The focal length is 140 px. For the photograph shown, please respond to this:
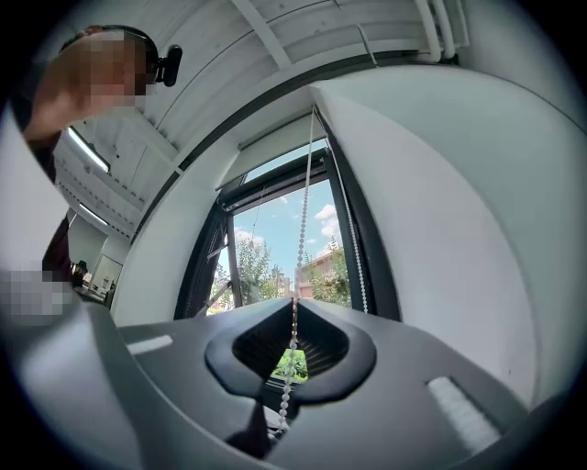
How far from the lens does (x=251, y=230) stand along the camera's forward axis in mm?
759

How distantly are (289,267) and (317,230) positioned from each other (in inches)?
8.12

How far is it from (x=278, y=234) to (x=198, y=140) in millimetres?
1435

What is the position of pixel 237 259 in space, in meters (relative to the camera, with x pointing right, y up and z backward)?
(-0.348, -0.151, -0.763)

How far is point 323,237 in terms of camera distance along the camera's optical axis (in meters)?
0.573

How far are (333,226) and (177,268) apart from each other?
713 mm

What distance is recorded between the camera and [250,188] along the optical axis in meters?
0.702

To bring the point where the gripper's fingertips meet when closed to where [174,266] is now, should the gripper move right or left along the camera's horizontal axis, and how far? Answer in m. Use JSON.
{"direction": "left", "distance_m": 0.536}

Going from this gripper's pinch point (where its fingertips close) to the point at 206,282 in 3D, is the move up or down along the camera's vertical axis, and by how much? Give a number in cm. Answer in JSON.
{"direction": "down", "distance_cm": 19.1}

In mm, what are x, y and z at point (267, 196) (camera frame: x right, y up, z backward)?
(-157, 194, -714)

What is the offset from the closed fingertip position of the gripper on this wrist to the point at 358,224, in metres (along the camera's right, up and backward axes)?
(0.149, 0.074, -0.201)

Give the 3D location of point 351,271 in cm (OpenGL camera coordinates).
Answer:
(12.0, -8.3, -28.7)

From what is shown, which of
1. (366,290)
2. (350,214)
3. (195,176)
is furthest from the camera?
(195,176)

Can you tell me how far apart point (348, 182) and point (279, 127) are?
953mm

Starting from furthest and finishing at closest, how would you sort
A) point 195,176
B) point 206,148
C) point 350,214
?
point 206,148 → point 195,176 → point 350,214

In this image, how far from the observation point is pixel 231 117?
102.9 centimetres

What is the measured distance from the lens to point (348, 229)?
339mm

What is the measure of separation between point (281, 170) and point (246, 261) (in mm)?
505

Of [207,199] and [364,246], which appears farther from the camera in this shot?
[207,199]

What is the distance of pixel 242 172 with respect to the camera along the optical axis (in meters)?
0.801

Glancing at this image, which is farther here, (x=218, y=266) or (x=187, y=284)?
(x=218, y=266)

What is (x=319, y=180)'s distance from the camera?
0.624 m

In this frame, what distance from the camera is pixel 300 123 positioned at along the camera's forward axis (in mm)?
822

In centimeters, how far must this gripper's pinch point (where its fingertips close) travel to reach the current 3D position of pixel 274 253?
56.1

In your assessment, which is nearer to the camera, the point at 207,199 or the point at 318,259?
the point at 318,259

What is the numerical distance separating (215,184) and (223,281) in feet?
2.012

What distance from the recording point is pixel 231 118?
1045mm
